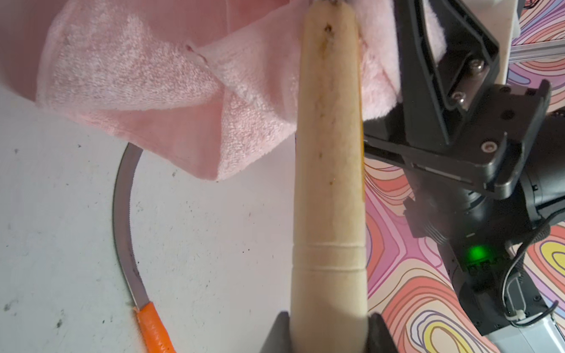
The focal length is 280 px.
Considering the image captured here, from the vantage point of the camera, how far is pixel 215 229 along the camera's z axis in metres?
0.37

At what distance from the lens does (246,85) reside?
0.394ft

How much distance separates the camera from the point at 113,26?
133 millimetres

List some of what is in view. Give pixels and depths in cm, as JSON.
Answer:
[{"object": "wooden-handled sickle", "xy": [328, 182], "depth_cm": 7.9}]

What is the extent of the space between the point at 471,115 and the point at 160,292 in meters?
0.28

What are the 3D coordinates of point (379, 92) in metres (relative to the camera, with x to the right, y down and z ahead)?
(0.043, -0.034, 0.117)

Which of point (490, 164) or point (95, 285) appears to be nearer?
point (490, 164)

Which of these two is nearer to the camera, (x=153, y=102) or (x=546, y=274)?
(x=153, y=102)

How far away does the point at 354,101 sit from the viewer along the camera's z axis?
85mm

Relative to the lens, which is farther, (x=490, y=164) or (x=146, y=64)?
(x=146, y=64)

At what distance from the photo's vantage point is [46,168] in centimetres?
19.3

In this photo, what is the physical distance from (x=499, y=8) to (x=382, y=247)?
0.66 metres

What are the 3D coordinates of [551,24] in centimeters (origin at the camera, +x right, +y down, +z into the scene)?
(69.1, -36.8, 62.4)

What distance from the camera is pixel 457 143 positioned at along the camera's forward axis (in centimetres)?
12.8

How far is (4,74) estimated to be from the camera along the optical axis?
177 mm

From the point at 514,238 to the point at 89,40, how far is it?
296mm

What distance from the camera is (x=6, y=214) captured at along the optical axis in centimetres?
17.4

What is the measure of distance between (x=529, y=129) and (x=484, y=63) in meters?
0.04
